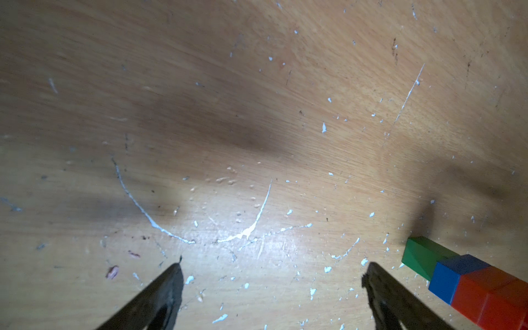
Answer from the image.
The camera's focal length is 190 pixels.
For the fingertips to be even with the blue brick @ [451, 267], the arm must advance 0.058 metres.
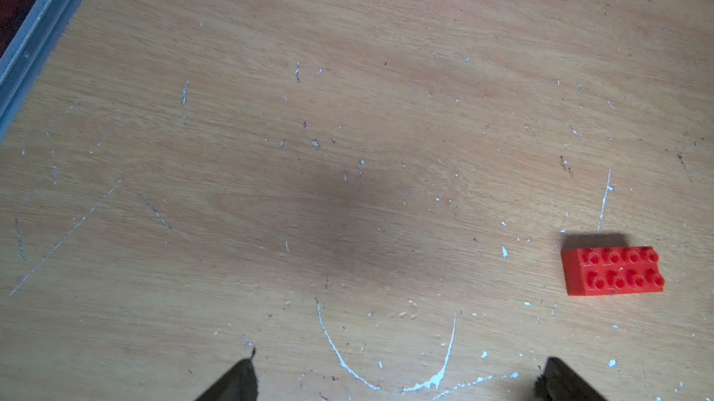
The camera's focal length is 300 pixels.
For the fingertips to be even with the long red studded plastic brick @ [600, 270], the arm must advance 0.112 metres.
